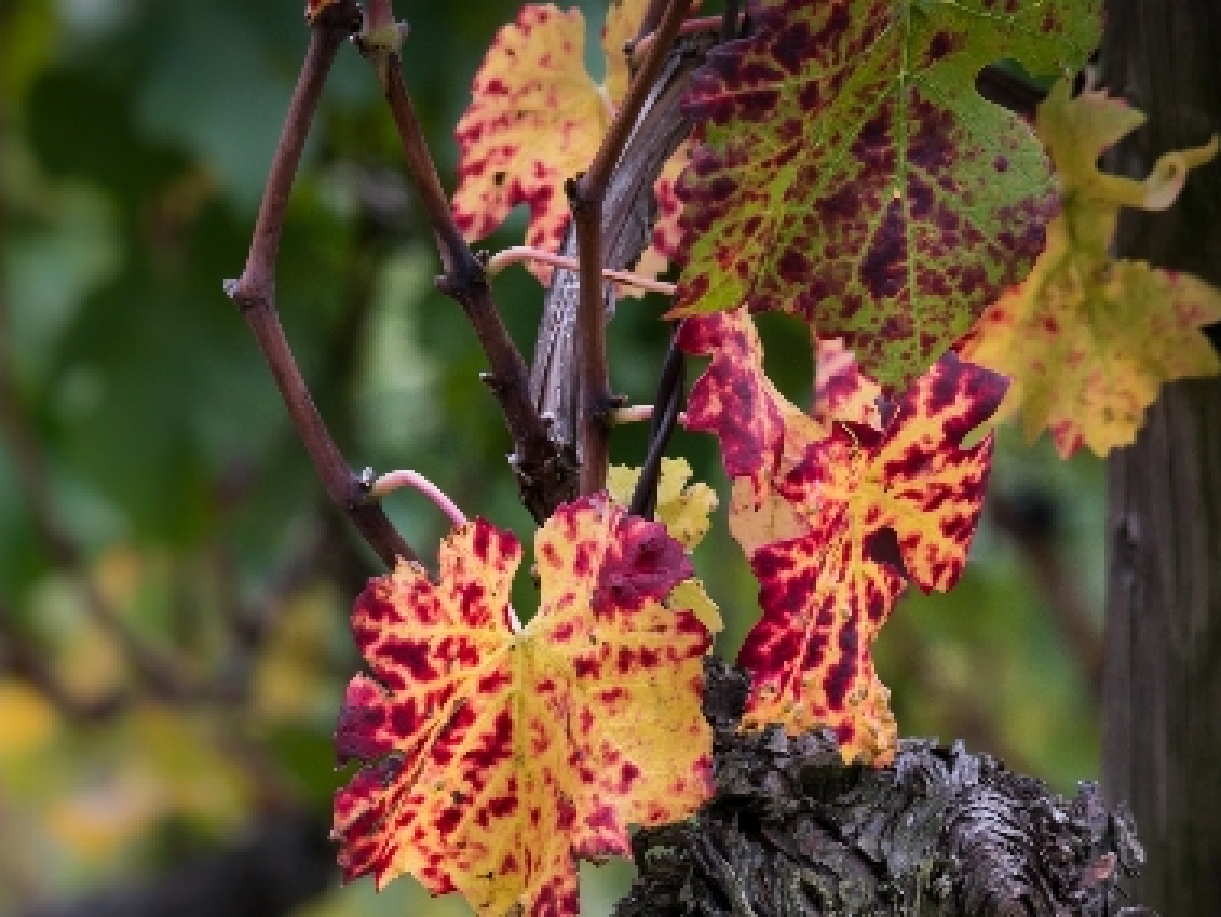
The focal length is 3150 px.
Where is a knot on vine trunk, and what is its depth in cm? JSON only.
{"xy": [882, 905], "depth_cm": 79.2}
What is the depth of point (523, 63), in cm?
85.9
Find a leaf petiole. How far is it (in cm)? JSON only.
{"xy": [571, 264], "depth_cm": 76.8}
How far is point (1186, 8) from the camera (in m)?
0.995
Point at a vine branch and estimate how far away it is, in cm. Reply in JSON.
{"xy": [464, 273], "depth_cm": 74.5}
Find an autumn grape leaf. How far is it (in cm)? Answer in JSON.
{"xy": [523, 717], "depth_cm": 74.3}
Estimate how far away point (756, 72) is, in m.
0.728
